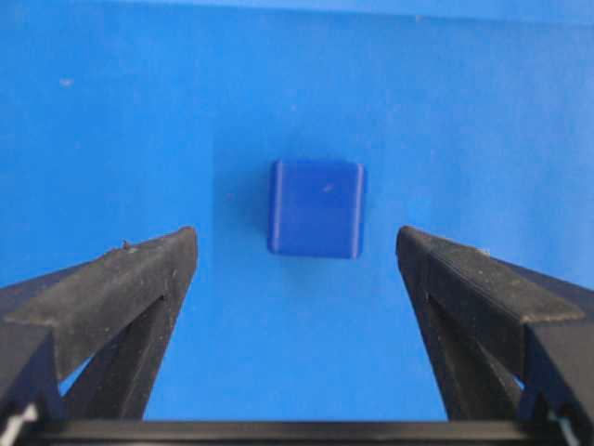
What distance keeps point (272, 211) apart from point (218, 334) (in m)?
0.079

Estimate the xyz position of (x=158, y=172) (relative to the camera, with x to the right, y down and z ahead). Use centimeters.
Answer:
(-6.2, -2.2, 28.5)

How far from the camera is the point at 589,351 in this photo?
0.287 feet

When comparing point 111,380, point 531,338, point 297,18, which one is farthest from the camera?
point 297,18

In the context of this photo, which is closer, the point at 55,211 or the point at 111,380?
the point at 111,380

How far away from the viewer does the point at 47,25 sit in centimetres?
27.9

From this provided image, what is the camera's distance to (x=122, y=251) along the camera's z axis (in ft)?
0.453

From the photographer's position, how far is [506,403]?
121mm

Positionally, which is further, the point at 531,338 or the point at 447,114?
the point at 447,114

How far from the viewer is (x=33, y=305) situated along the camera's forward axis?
100 mm

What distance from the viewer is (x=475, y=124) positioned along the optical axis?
28.2 cm

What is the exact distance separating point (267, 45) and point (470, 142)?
0.351 feet

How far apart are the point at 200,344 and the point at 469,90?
0.588 ft

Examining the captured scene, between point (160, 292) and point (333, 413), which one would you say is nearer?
point (160, 292)

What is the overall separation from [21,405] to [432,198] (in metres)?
0.230

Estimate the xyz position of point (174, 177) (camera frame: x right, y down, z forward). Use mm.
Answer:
(-54, -20, 286)

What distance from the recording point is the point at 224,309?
0.955ft

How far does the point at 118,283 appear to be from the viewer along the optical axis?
11.5 centimetres

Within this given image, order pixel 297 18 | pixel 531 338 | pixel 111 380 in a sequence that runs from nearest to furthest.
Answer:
pixel 531 338
pixel 111 380
pixel 297 18

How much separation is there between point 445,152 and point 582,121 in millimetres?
68

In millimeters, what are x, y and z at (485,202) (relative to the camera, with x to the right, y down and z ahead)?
(96, -8, 286)

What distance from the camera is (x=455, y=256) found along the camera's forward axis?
5.09 inches

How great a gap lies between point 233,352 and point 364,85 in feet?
0.476
